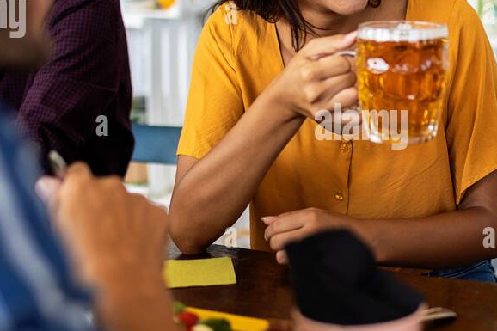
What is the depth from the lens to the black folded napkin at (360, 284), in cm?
110.1
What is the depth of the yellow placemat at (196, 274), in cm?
178.0
